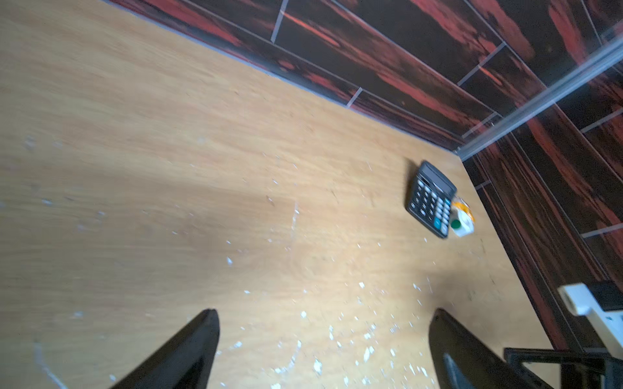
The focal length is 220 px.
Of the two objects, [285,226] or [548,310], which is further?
[548,310]

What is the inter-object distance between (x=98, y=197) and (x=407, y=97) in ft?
2.046

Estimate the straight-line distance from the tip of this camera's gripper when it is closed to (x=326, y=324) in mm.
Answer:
206

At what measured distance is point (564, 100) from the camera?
602mm

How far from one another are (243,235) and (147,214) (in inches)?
3.97

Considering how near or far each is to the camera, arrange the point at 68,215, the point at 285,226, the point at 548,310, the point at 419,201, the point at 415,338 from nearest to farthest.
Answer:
the point at 415,338 → the point at 68,215 → the point at 285,226 → the point at 419,201 → the point at 548,310

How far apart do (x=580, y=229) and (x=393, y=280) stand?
564 millimetres

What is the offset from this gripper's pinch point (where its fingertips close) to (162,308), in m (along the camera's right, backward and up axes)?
(-0.149, -0.111, -0.046)

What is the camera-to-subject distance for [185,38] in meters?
0.371

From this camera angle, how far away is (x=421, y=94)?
57.1cm

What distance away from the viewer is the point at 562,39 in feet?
1.627

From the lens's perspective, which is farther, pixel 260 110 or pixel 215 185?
pixel 260 110

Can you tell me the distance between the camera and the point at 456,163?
0.731 metres

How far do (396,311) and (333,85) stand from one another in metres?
0.459

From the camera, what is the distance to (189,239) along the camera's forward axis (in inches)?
9.47

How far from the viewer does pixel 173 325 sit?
0.203 meters

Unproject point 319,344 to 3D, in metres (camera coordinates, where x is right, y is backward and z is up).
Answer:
(-0.003, -0.260, -0.163)

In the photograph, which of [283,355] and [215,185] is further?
[215,185]

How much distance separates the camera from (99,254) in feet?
0.655

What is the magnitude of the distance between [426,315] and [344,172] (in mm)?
270

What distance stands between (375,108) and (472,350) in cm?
60.0

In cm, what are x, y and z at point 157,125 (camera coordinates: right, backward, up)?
(-21.2, -28.0, 8.8)

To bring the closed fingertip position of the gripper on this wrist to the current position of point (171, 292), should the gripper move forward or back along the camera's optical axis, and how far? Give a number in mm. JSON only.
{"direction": "forward", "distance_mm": 119}

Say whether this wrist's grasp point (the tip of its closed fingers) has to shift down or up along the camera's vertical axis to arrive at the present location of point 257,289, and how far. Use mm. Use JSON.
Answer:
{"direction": "down", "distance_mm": 48}

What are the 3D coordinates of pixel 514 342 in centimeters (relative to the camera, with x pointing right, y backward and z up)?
(40.2, -45.4, -28.1)

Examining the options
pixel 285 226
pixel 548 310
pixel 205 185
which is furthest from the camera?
pixel 548 310

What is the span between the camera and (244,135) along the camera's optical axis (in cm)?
34.2
